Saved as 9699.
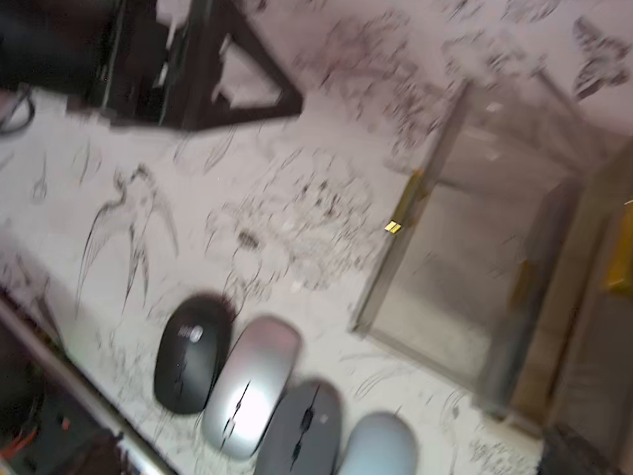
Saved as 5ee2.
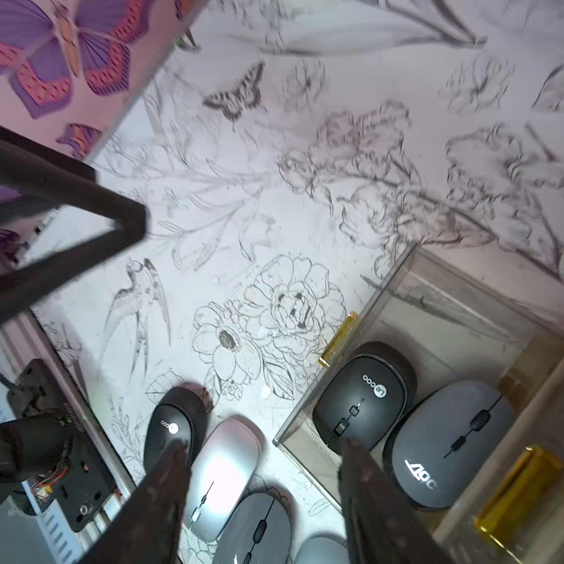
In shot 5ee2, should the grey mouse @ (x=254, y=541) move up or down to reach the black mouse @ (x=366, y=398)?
up
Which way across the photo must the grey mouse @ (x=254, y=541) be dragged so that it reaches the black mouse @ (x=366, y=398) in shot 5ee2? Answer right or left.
right
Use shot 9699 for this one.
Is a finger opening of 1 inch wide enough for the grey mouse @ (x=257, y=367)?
no
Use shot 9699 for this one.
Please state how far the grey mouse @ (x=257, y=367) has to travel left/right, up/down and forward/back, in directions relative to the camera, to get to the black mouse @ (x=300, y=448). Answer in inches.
right 1.5 inches; down 2.0 inches; back 1.1 inches
